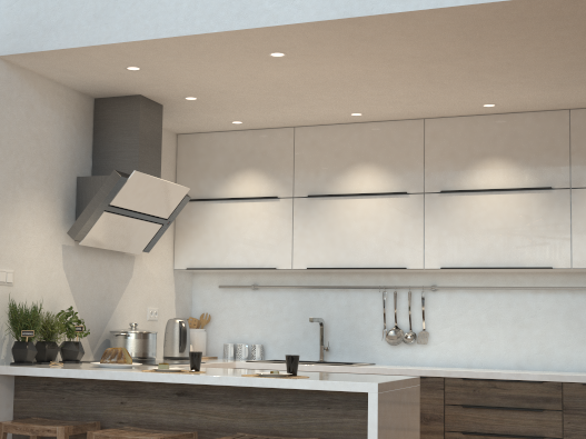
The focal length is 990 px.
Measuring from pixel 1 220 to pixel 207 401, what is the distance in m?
1.41

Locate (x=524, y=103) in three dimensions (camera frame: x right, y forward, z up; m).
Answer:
(1.34, 5.87, 0.67)

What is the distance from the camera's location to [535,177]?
601cm

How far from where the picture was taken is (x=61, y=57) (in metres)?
4.91

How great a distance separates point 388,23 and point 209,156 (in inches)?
102

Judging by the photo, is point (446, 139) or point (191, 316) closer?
point (446, 139)

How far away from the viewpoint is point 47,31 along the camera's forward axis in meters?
4.80

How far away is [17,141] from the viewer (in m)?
5.04

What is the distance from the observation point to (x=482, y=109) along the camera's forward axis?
19.7 ft

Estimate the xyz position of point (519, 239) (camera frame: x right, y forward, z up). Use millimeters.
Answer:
(1344, 5995, -120)

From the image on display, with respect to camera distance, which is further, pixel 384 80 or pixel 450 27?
pixel 384 80

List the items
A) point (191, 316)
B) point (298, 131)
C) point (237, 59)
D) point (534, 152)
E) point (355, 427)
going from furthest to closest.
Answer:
point (191, 316) → point (298, 131) → point (534, 152) → point (237, 59) → point (355, 427)

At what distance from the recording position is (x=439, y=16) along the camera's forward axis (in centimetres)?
426

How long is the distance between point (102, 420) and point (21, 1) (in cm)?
212

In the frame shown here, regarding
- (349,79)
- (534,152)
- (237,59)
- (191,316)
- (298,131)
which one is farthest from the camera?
(191,316)

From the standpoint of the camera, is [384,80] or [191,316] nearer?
[384,80]

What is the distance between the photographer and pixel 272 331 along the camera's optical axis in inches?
267

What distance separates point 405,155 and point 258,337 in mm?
1630

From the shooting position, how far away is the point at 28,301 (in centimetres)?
510

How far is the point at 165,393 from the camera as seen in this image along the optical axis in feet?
15.2

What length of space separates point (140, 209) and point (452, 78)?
6.28ft

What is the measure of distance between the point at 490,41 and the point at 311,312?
8.69 ft

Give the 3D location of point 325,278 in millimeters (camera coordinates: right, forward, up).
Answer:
(215, 6704, -399)
